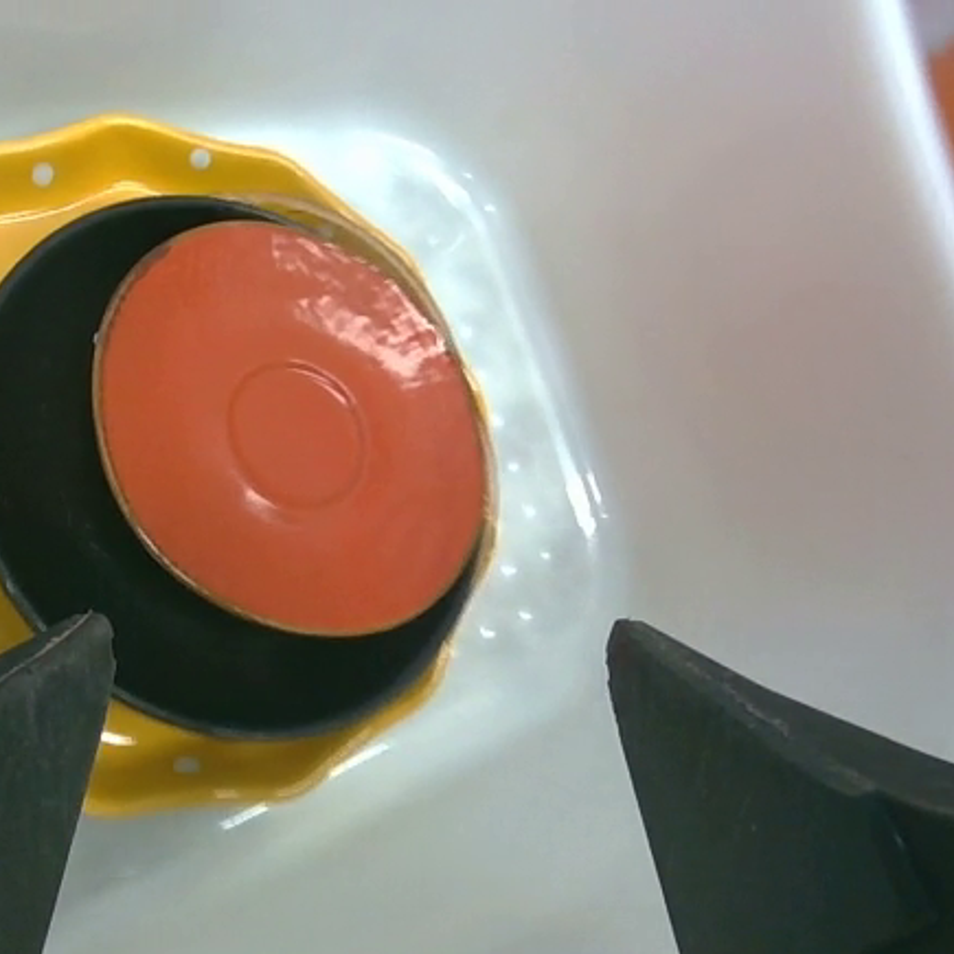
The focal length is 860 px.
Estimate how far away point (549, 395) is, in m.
0.326
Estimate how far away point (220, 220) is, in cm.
24.5
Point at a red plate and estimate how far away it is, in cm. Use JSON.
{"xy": [292, 448], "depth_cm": 23.4}
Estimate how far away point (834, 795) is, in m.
0.078
